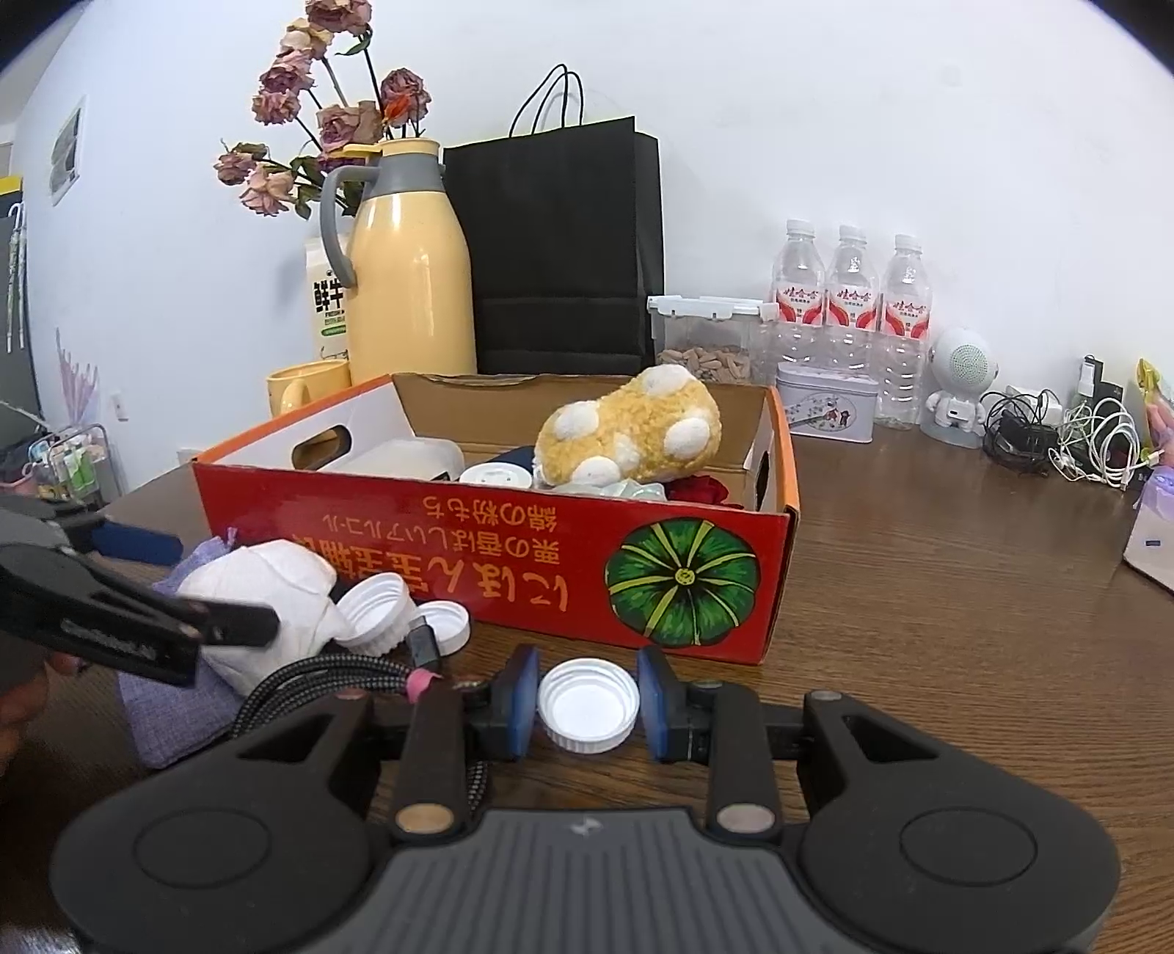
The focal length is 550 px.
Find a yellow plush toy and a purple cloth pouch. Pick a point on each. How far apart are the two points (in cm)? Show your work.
Yellow plush toy: pixel (658, 428), depth ≈ 26.5 cm
Purple cloth pouch: pixel (173, 723), depth ≈ 16.3 cm
Difference in the image plane ≈ 23.9 cm
Depth difference = 26.5 − 16.3 = 10.2 cm
Distance = √(difference in the image plane² + depth difference²) = √(23.9² + 10.2²) = 26.0 cm
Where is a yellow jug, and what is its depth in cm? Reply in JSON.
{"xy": [405, 279], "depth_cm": 46.7}
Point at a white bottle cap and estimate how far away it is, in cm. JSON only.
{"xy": [588, 704], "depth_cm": 12.9}
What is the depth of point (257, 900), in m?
0.037
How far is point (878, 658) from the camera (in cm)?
21.4
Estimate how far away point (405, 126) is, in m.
0.474
